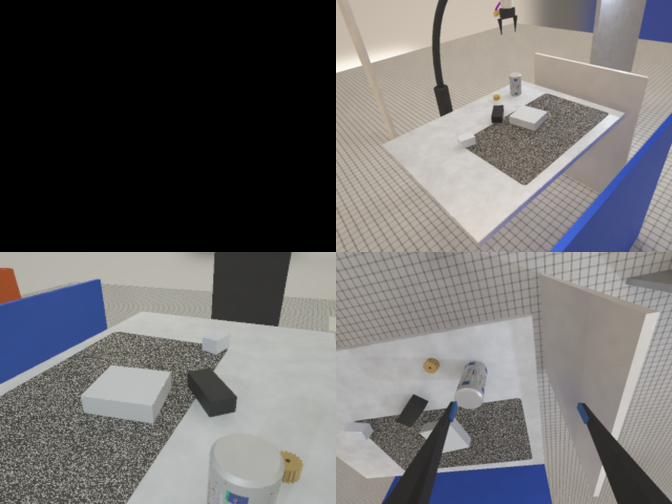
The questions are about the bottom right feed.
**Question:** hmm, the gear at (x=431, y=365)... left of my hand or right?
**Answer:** Left

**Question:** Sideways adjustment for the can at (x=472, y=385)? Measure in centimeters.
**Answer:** 8.1 centimeters to the left

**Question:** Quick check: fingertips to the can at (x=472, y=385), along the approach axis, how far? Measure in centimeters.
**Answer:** Approx. 19.0 centimeters

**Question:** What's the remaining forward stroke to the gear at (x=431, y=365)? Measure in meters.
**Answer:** Approx. 0.275 meters

